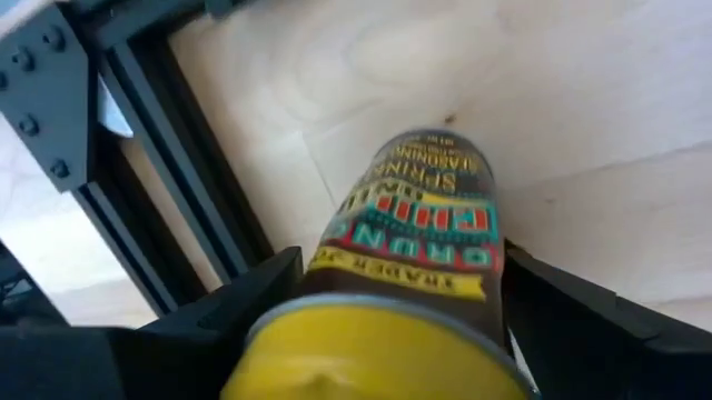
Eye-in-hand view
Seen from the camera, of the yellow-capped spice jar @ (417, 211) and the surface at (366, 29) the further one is the surface at (366, 29).
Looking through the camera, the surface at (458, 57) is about twelve centimetres away.
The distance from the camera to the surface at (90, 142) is fifteen centimetres.
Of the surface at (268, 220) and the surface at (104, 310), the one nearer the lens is the surface at (268, 220).
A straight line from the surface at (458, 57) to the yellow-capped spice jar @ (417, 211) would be six centimetres long.
